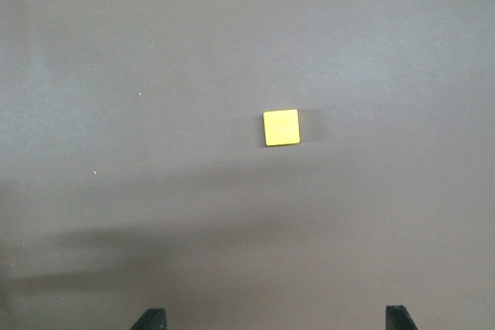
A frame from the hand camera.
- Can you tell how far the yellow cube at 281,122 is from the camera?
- 21.8 inches
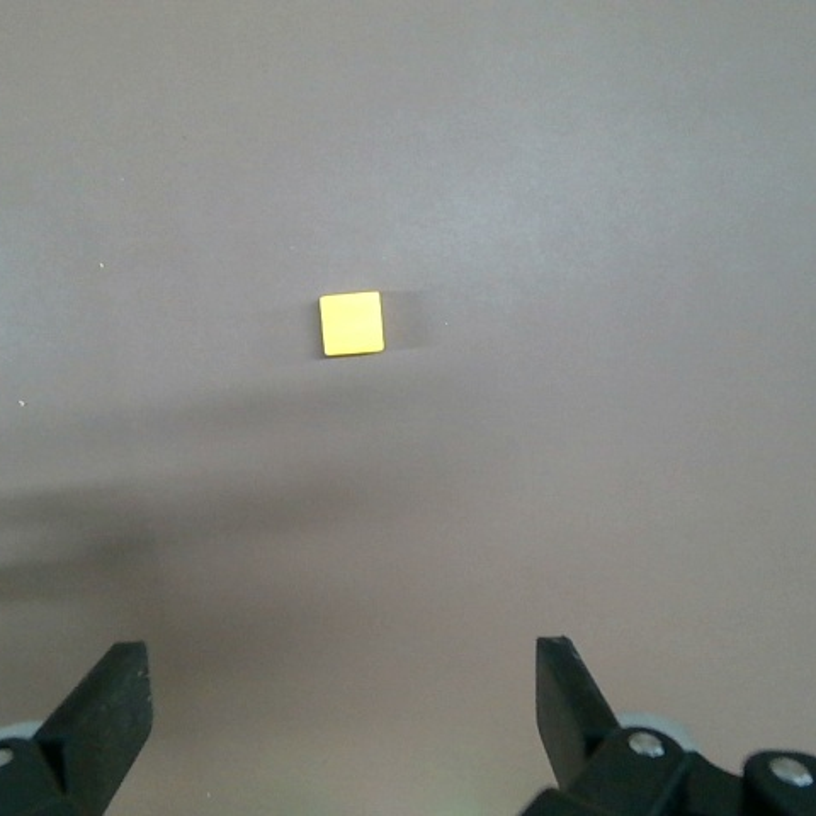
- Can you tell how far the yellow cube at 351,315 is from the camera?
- 21.8 inches
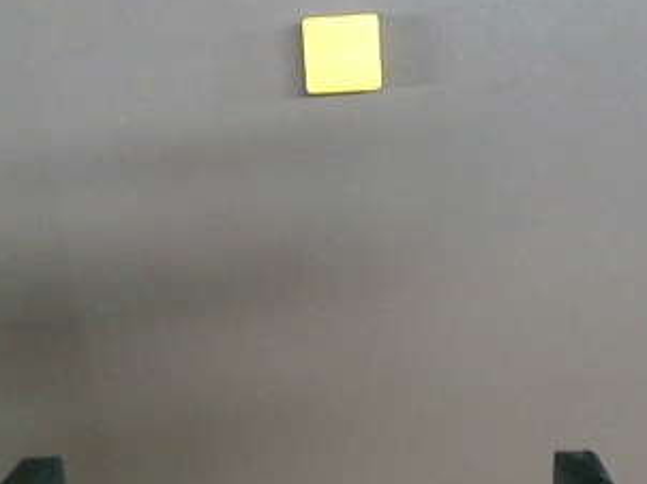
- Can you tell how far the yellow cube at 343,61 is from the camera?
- 21.8 inches
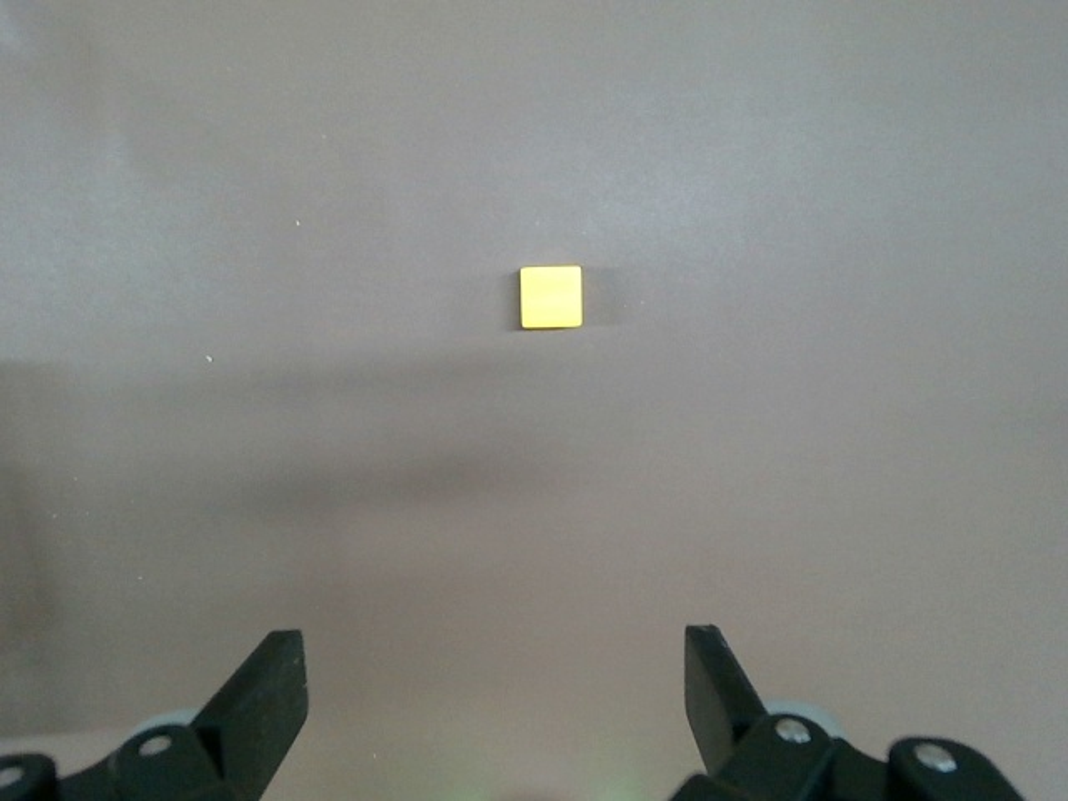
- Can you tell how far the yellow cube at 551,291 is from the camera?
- 21.2 inches
